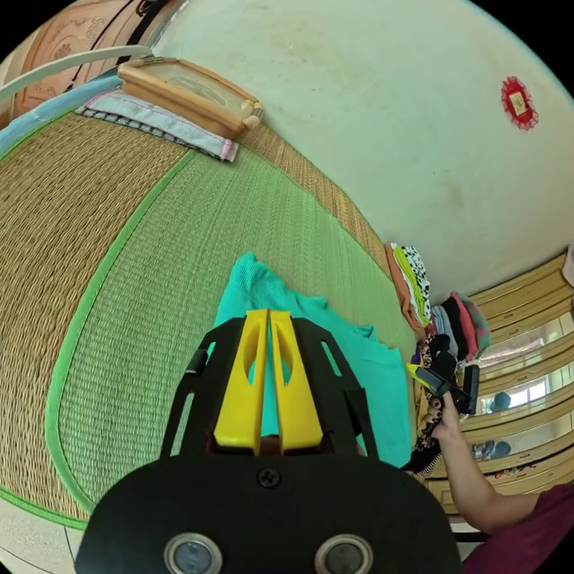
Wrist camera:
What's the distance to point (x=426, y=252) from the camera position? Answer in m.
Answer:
About 1.273 m.
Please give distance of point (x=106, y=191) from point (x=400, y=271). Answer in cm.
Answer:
They're about 121.4 cm apart.
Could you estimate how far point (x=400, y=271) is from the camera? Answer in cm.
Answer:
Roughly 105.6 cm from the viewpoint.
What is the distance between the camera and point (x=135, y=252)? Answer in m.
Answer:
It's 0.225 m away.
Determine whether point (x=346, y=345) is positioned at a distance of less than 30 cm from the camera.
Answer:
no
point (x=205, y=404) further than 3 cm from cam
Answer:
yes
